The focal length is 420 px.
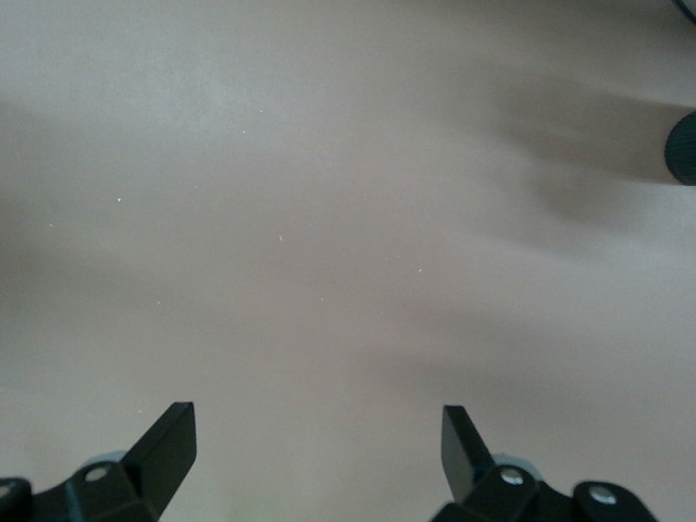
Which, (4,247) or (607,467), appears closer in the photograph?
(4,247)

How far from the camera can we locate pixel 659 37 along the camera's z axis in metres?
0.513

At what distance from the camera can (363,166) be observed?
54.5cm

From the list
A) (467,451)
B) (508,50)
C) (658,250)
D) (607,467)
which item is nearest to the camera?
(467,451)

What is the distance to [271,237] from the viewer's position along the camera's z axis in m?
0.564

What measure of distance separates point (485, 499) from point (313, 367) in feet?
1.689

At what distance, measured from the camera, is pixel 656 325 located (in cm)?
57.9

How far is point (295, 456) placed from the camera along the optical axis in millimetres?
622

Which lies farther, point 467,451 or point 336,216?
point 336,216

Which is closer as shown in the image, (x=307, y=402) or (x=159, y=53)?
(x=159, y=53)

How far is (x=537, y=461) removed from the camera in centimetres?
61.8

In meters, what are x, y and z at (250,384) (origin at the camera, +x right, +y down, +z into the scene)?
(-0.144, 0.175, 0.602)

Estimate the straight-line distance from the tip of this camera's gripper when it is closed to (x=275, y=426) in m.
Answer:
0.495

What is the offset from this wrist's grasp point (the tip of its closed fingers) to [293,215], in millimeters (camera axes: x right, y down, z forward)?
(-65, -122, 394)

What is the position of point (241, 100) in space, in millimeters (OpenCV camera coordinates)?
(-138, -206, 532)

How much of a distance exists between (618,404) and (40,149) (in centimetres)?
86.8

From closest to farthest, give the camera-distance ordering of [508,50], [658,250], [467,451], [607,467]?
1. [467,451]
2. [508,50]
3. [658,250]
4. [607,467]

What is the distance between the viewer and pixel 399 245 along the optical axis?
56.3 centimetres

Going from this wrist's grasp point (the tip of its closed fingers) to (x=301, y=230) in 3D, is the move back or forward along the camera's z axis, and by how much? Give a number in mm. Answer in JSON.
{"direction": "forward", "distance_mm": 397}

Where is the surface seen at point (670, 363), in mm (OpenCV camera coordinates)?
(451, 143, 588)

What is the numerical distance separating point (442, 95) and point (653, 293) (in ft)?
1.291

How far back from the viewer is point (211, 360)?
59.6cm

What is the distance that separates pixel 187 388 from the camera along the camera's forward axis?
0.605m

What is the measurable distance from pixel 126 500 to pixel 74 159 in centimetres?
57.9

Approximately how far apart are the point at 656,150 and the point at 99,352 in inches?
31.61

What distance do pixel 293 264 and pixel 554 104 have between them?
0.394 meters

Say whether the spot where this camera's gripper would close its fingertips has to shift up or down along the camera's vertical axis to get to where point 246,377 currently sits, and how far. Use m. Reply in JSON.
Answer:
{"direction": "down", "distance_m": 0.105}
